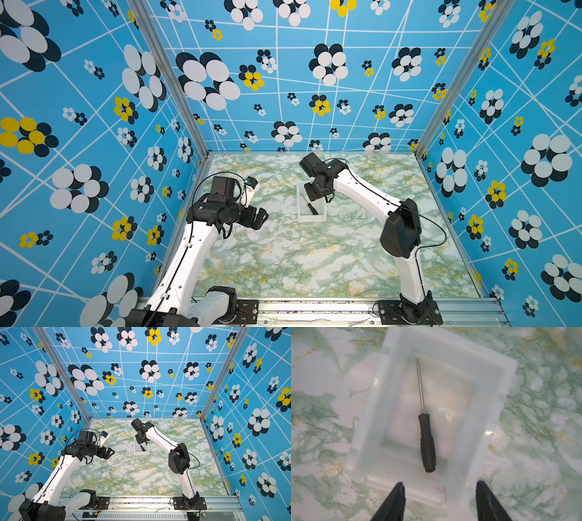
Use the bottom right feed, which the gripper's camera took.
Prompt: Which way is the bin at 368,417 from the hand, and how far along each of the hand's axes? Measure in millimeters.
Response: Shift 57mm to the left, 19mm up and 50mm forward.

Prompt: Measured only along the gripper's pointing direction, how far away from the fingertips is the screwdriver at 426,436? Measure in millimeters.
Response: Something like 99mm.

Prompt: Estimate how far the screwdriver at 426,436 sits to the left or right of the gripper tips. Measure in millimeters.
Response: 11mm to the left to line up with the screwdriver at 426,436.

